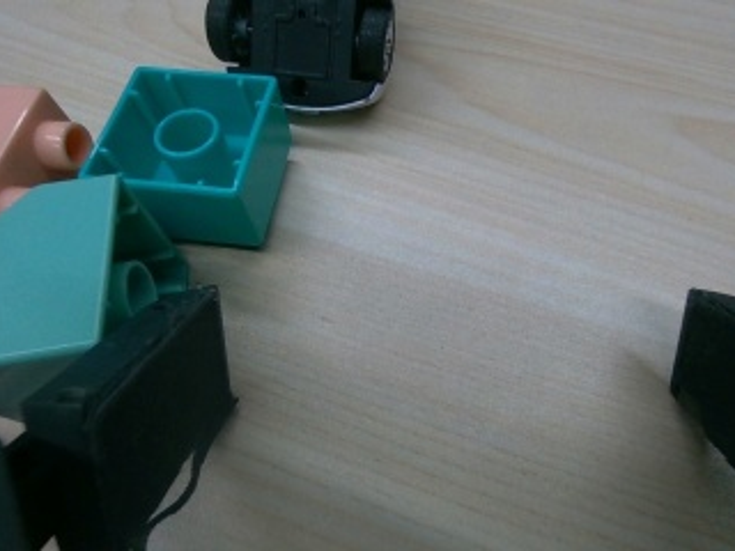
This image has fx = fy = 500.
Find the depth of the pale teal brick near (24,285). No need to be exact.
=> The distance between the lens and the pale teal brick near (24,285) is 0.08 metres.
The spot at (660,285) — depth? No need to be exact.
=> The spot at (660,285) appears at a camera distance of 0.10 metres.
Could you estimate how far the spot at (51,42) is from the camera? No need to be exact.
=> The estimated depth of the spot at (51,42) from the camera is 0.16 metres.
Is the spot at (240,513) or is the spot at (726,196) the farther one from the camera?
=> Of the spot at (240,513) and the spot at (726,196), the one with the larger depth is the spot at (726,196).
